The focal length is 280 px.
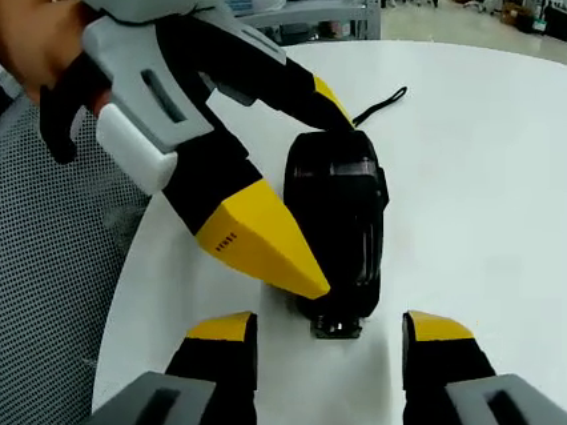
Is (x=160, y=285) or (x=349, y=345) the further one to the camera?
(x=160, y=285)

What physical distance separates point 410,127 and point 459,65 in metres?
0.204

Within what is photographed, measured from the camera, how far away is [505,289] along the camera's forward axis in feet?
0.449

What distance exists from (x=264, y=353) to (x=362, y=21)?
3.184 feet

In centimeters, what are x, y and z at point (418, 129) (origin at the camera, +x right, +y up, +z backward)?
(13.0, 7.9, -24.2)

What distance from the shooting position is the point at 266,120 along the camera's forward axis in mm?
293

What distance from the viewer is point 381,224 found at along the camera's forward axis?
0.116 m

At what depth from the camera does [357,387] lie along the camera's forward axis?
13.0cm

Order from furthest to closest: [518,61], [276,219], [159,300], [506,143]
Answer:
[518,61]
[506,143]
[159,300]
[276,219]

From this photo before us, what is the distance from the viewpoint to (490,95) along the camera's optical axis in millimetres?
262

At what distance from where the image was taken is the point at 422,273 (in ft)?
0.527

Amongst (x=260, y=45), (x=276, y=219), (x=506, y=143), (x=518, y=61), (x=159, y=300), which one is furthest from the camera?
(x=518, y=61)

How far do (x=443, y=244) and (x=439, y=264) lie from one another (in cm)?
1.6

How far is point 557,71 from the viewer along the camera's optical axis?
0.951ft

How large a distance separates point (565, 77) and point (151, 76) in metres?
0.627

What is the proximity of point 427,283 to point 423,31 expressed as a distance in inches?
127.70

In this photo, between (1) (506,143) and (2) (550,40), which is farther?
(2) (550,40)

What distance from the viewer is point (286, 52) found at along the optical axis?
414mm

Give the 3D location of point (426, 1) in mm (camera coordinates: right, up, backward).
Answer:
(2087, 3250, -3021)

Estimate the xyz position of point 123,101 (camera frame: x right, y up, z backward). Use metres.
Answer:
(-0.050, 0.031, -0.070)

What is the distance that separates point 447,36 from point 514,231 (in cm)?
315.4

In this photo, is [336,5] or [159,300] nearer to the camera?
[159,300]

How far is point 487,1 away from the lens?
2570mm
